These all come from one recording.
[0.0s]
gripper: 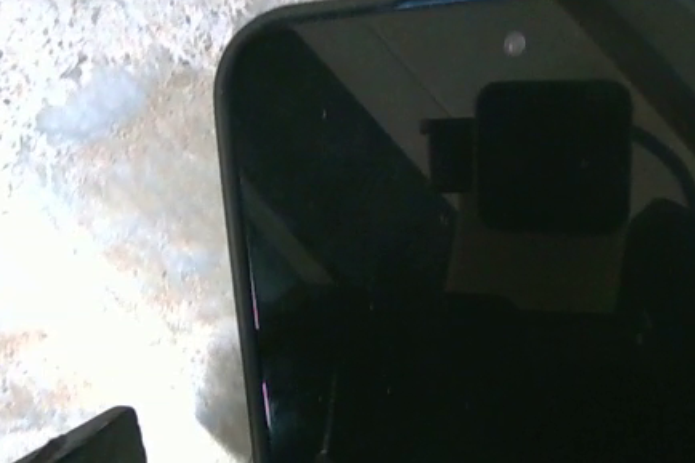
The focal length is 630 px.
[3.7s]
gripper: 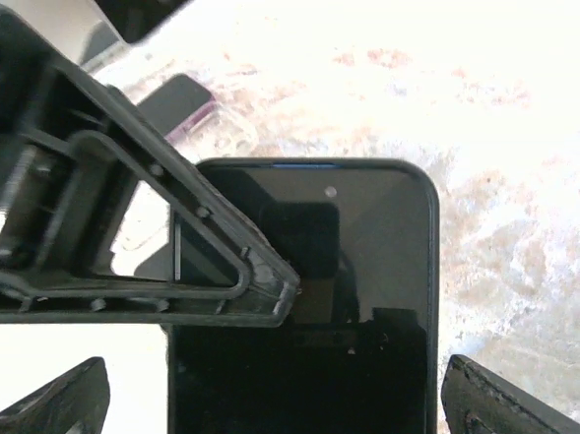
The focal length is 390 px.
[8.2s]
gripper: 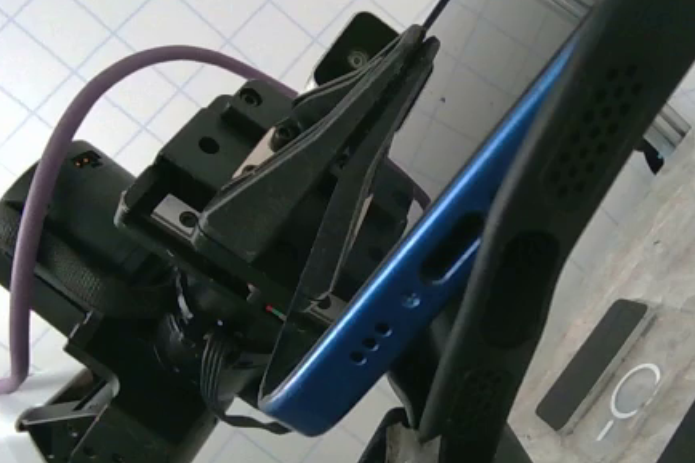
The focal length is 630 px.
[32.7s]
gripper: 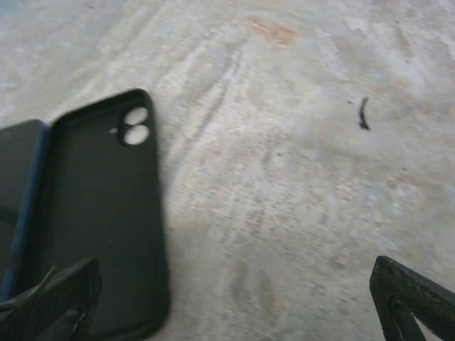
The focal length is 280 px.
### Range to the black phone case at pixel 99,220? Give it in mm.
Approx. 149 millimeters

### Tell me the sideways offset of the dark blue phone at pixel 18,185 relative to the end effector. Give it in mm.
Left by 127 millimeters

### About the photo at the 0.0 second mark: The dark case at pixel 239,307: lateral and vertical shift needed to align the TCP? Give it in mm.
Left by 34 millimeters, then up by 14 millimeters

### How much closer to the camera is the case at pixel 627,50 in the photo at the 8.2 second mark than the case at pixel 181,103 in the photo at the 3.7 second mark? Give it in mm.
319 millimeters

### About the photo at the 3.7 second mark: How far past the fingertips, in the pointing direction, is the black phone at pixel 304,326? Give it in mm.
Approx. 20 millimeters

